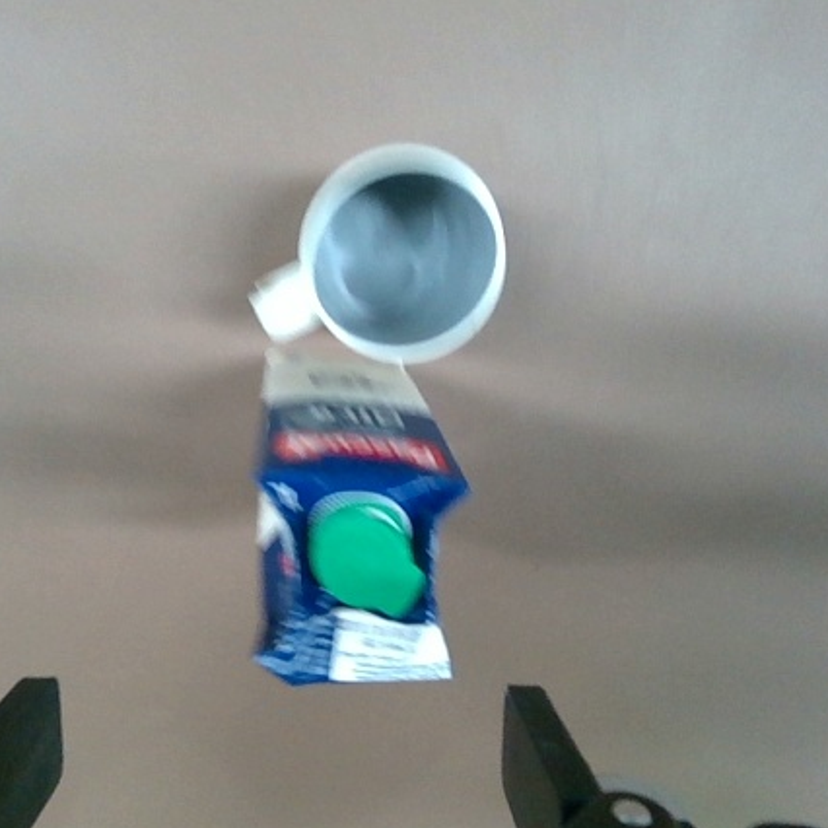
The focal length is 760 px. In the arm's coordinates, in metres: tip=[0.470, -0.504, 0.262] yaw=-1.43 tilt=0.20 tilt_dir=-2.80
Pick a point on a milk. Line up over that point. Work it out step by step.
Milk: pixel (354, 556)
Going straight down, the gripper lands at: (287, 577)
Offset right in the picture ~ 0.020 m
Offset up in the picture ~ 0.008 m
Picture right, in the arm's axes = (cos(yaw), sin(yaw)) = (cos(-1.43), sin(-1.43)) = (0.140, -0.990)
Picture up, in the arm's axes = (-sin(yaw), cos(yaw)) = (0.990, 0.140)
Move = offset right * picture right + offset up * picture up = 0.020 * (0.140, -0.990) + 0.008 * (0.990, 0.140) = (0.011, -0.019) m
New position = tip + move = (0.470, -0.504) + (0.011, -0.019) = (0.481, -0.523) m
Length of the move = sqrt(0.011**2 + (-0.019)**2) = 0.022 m
Lined up before the move (within 0.02 m)? 0.022 >= 0.02, so no
